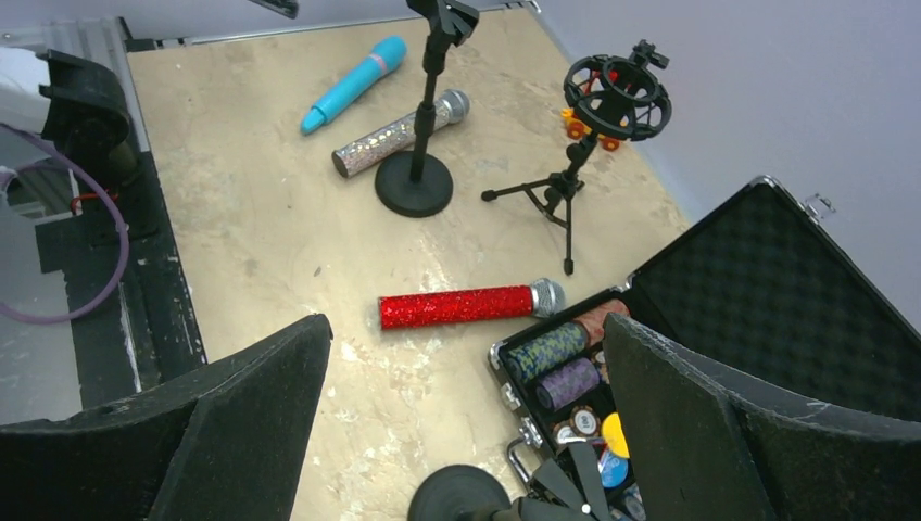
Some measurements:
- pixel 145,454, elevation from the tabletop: 458 millimeters
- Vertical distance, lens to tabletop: 535 millimeters
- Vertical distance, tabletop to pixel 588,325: 45 millimeters
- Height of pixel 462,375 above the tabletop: 0 millimeters
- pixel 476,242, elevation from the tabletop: 0 millimeters
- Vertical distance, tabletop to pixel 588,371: 46 millimeters
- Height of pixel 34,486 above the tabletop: 471 millimeters
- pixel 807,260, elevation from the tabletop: 202 millimeters
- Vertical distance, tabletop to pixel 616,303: 45 millimeters
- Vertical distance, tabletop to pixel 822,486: 478 millimeters
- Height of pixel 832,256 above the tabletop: 222 millimeters
